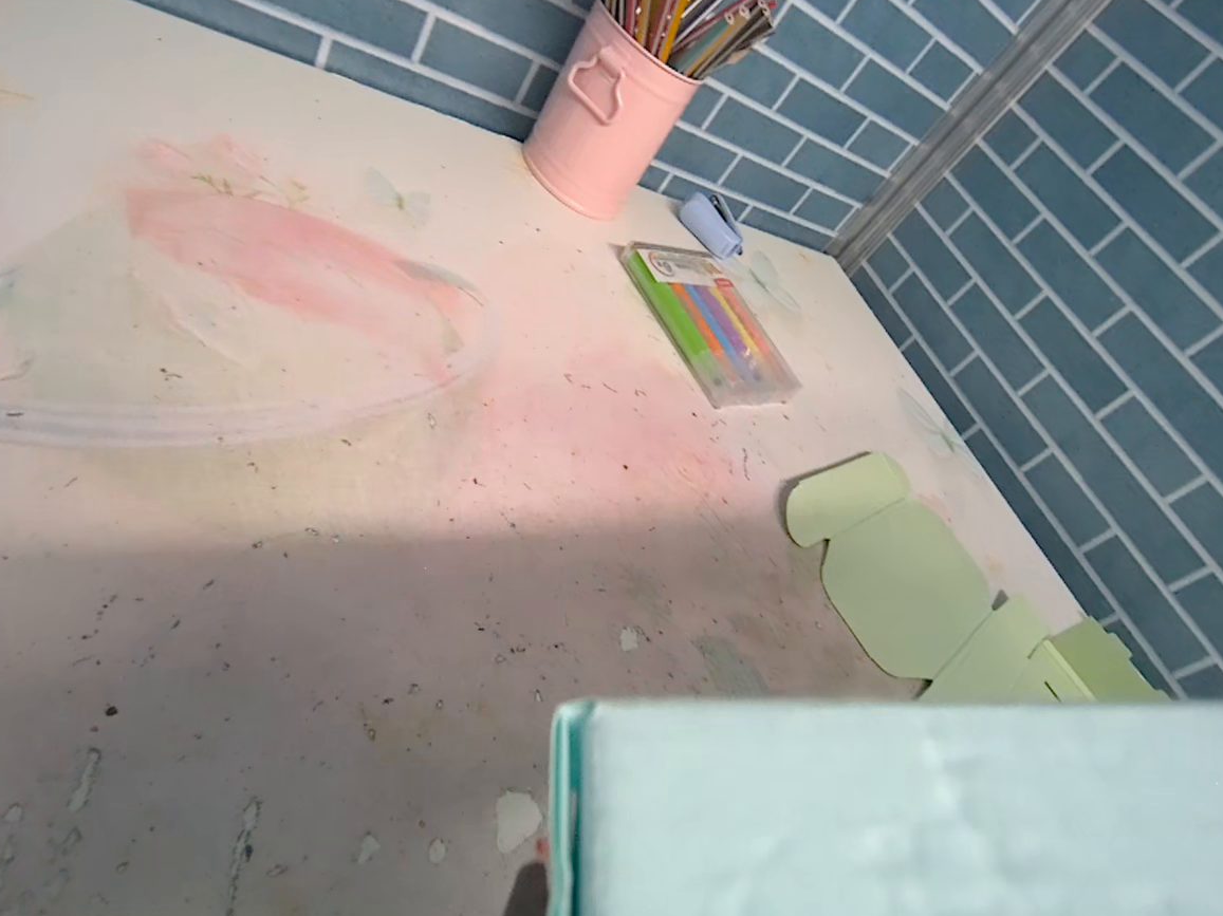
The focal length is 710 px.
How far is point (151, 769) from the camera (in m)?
0.21
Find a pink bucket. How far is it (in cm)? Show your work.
Position in the image: (617, 94)
Opposite edges: (554, 85), (657, 151)
Span in the image = sqrt((657 - 554)^2 + (151 - 85)^2) = 122 px
True span ≈ 8.8 cm
Distance from the camera = focal length * true span / span in the image = 710 * 8.8 / 122 = 51.2 cm
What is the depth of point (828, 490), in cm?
51.3
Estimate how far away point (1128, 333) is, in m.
0.69
